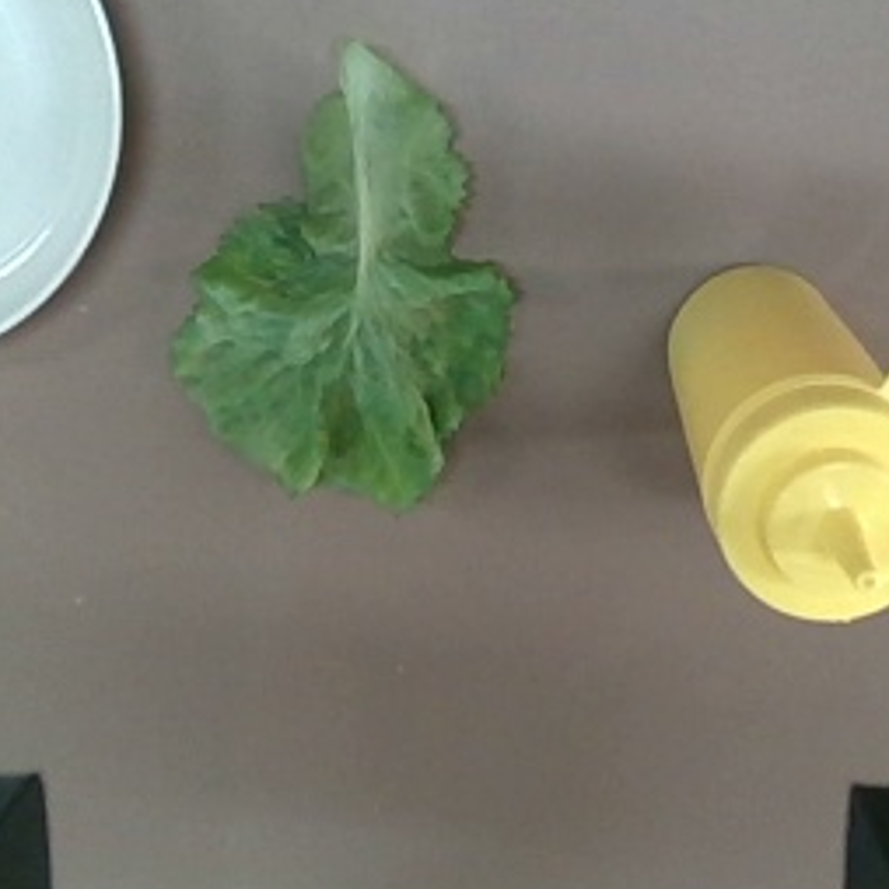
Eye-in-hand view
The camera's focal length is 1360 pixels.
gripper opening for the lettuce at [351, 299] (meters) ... 0.113
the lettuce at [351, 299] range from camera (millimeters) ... 488
